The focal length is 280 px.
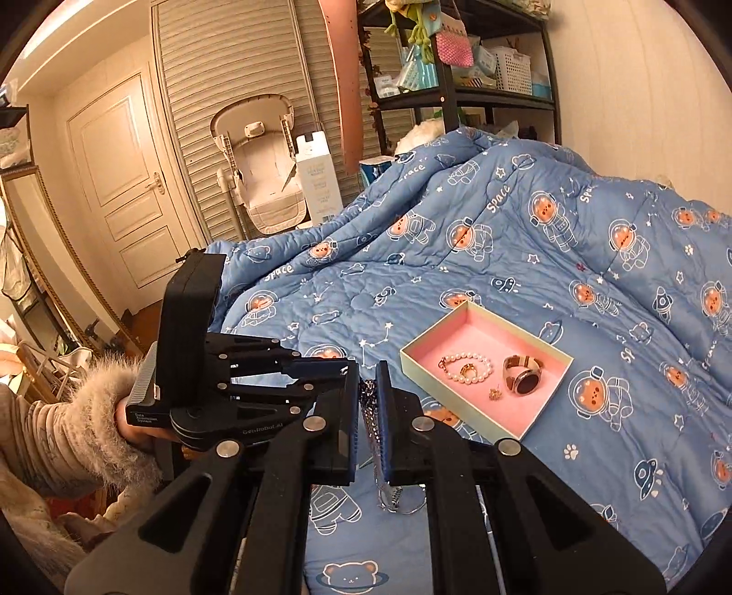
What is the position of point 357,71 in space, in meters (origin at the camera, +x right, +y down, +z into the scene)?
(-0.028, -0.901, 0.869)

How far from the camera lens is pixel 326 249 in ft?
2.165

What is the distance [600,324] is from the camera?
14.64 inches

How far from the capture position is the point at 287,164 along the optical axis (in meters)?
1.469

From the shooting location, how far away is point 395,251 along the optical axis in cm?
63.9

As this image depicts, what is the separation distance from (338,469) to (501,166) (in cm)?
62.0

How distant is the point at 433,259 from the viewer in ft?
1.984

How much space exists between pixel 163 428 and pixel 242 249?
56.0 cm

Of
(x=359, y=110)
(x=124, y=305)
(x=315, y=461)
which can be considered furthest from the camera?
(x=124, y=305)

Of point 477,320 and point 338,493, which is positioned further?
point 477,320

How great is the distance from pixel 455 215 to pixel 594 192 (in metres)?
0.335

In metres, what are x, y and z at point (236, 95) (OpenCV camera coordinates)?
(-0.753, -1.166, 1.213)

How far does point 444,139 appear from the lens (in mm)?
680

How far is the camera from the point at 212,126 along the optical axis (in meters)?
1.177

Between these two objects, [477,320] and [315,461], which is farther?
[477,320]

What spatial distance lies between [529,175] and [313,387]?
0.570 meters

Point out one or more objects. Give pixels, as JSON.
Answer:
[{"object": "chain", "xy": [369, 412]}, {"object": "furry cuff", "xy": [115, 412]}]

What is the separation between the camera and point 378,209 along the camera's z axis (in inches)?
25.34
